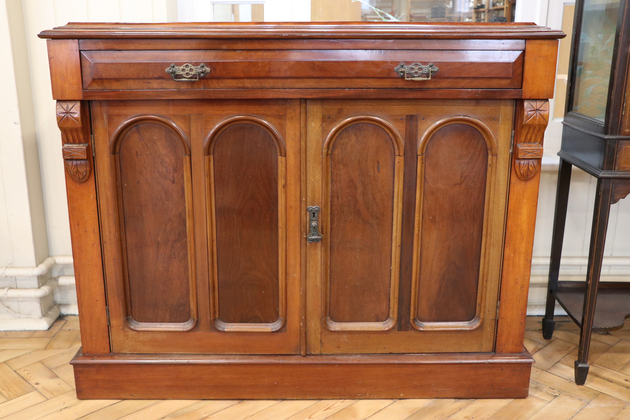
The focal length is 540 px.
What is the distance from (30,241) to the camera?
234 cm

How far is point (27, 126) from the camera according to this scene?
2250 mm

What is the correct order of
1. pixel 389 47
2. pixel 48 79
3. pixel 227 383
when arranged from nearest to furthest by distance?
1. pixel 389 47
2. pixel 227 383
3. pixel 48 79

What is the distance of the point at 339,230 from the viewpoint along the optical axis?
5.87ft

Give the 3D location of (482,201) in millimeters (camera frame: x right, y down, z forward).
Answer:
(544, -28, 1771)

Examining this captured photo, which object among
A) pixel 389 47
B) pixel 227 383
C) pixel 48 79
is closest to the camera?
pixel 389 47

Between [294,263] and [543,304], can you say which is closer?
[294,263]

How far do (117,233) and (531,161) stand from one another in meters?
1.35

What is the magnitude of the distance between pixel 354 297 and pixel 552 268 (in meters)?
1.00

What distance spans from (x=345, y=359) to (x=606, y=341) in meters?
1.22

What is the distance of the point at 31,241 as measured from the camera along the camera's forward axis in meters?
2.34

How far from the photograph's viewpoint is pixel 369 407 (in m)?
1.90

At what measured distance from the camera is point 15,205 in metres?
2.30

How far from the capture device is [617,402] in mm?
1912

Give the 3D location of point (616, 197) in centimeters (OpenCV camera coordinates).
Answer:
(103, -4, 185)

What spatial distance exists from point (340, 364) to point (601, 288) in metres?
1.23

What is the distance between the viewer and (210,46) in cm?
160

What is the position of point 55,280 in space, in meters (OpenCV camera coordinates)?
(-1.19, 0.32, 2.50)

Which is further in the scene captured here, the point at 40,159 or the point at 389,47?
the point at 40,159

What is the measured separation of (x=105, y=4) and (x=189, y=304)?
126 centimetres

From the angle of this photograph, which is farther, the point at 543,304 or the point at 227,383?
the point at 543,304

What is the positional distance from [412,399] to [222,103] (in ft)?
3.98

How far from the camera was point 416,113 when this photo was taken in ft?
5.54
